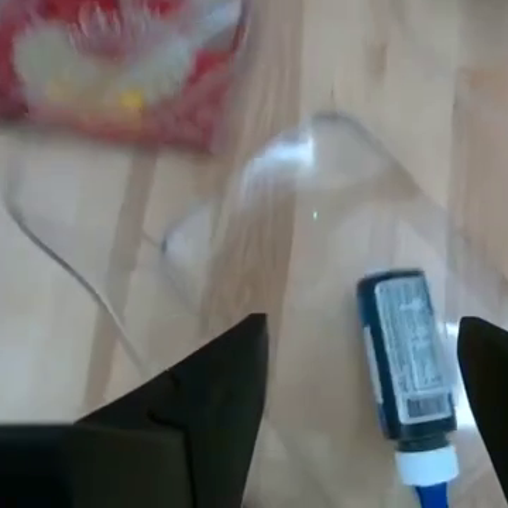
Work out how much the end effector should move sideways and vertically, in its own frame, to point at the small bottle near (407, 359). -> 2.7 centimeters to the right / 6.0 centimeters down
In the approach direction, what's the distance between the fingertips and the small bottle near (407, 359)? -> approximately 8.1 centimeters
